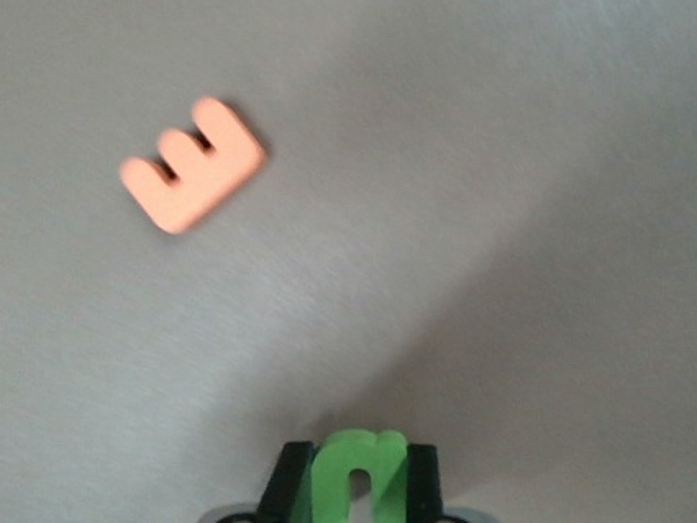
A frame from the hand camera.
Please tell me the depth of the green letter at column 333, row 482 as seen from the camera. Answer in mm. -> approx. 158 mm
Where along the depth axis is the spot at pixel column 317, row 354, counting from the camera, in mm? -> approx. 165 mm
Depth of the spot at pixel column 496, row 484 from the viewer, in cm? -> approx. 16.2 cm
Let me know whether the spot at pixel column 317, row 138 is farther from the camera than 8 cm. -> yes
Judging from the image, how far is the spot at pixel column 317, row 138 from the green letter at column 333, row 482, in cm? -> approx. 8.6 cm
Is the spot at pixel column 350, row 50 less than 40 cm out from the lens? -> yes
